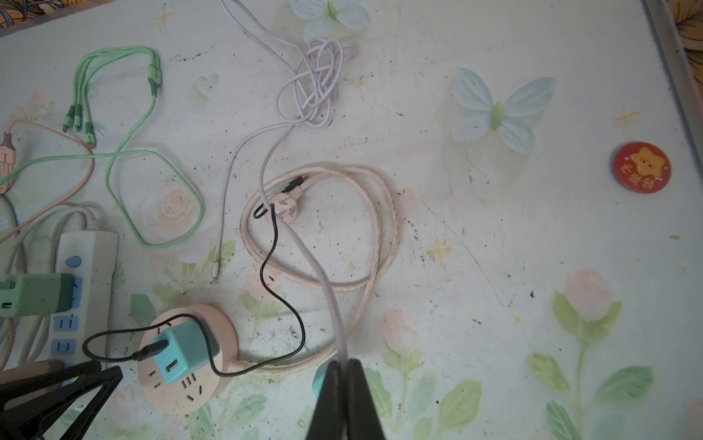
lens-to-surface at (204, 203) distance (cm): 31
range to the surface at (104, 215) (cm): 33
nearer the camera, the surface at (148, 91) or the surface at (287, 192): surface at (287, 192)
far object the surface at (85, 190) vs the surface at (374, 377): surface at (85, 190)
